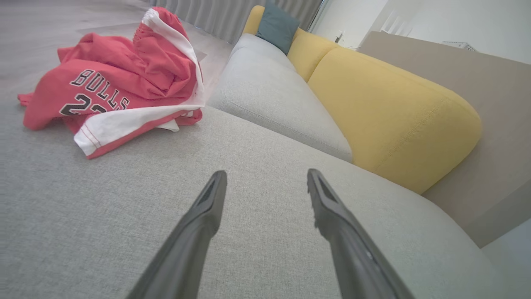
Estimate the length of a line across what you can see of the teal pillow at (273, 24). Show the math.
Real size ~ 43.3 cm
Edges: (262, 17), (293, 37)
Size in pixels = sqrt((293 - 262)**2 + (37 - 17)**2) = 37 px
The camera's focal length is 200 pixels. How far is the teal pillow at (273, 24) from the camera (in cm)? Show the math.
Depth = focal length * real size / size in pixels = 200 * 43.3 / 37 = 234.1 cm
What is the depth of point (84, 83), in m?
0.214
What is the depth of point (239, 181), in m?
0.287
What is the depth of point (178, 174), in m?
0.250
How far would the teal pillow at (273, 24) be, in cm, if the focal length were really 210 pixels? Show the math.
Depth = focal length * real size / size in pixels = 210 * 43.3 / 37 = 245.8 cm
